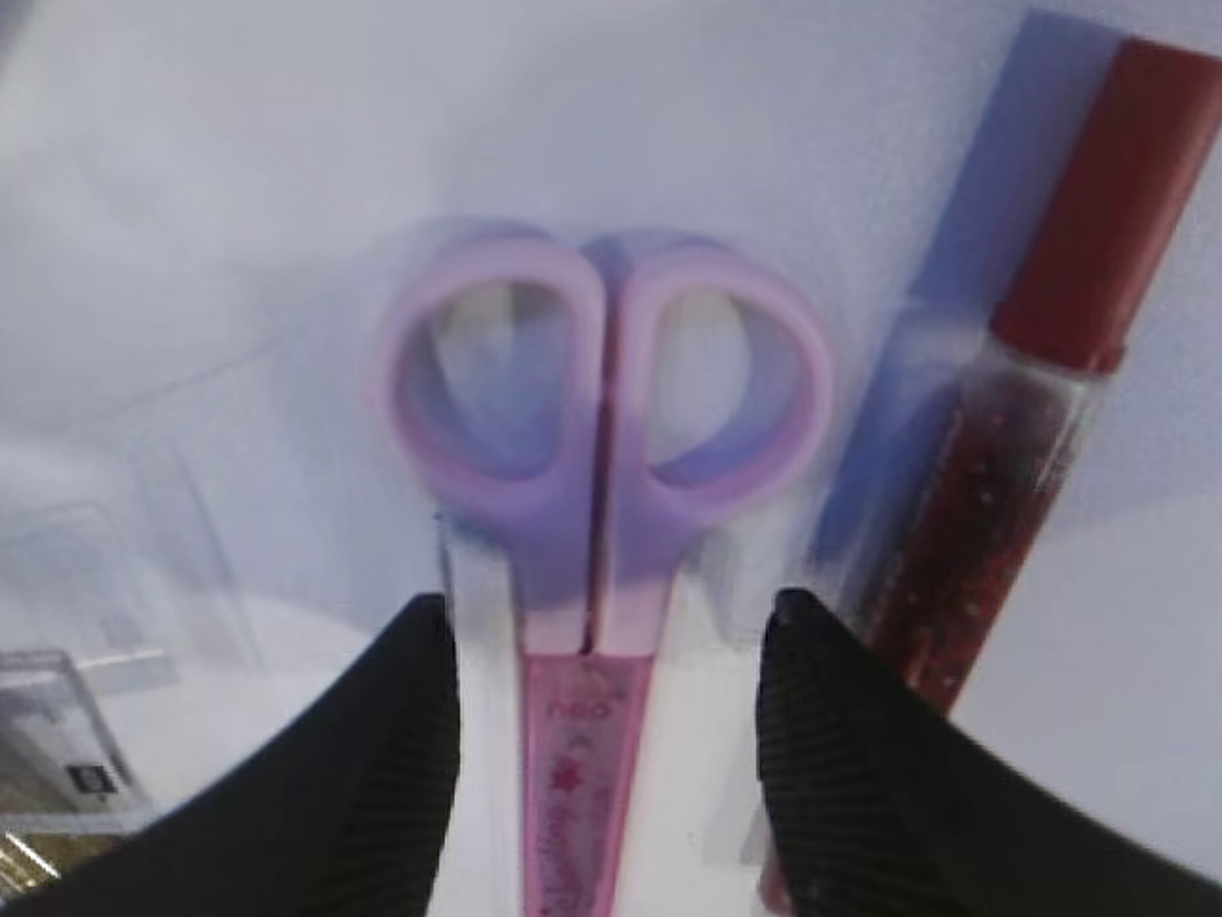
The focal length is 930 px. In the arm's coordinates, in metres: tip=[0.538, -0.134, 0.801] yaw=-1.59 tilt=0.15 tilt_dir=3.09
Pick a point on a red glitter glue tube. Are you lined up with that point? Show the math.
Red glitter glue tube: at (1054, 348)
Spot straight below the gripper: (605, 618)
Gap right in the image ≈ 0.047 m
Gap up in the image ≈ 0.040 m
Image right, in the arm's axes = (cos(yaw), sin(yaw)) = (cos(-1.59), sin(-1.59)) = (-0.019, -1.000)
Image up, in the arm's axes = (-sin(yaw), cos(yaw)) = (1.000, -0.019)
Move = gap right × image right + gap up × image up = 0.047 × (-0.019, -1.000) + 0.040 × (1.000, -0.019) = (0.039, -0.048) m
New position = tip + move = (0.538, -0.134) + (0.039, -0.048) = (0.577, -0.182) m
Length of the move = √(0.039² + (-0.048)²) = 0.062 m
Lined up (within 0.02 m)? 0.062 ≥ 0.02, so no
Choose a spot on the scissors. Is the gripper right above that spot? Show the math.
Scissors: at (596, 524)
Spot straight below the gripper: (605, 618)
Gap right in the image ≈ -0.001 m
Gap up in the image ≈ 0.014 m
Image right, in the arm's axes = (cos(yaw), sin(yaw)) = (cos(-1.59), sin(-1.59)) = (-0.019, -1.000)
Image up, in the arm's axes = (-sin(yaw), cos(yaw)) = (1.000, -0.019)
Move = gap right × image right + gap up × image up = -0.001 × (-0.019, -1.000) + 0.014 × (1.000, -0.019) = (0.014, 0.001) m
New position = tip + move = (0.538, -0.134) + (0.014, 0.001) = (0.552, -0.133) m
Length of the move = √(0.014² + 0.001²) = 0.014 m
Lined up (within 0.02 m)? 0.014 < 0.02, so yes
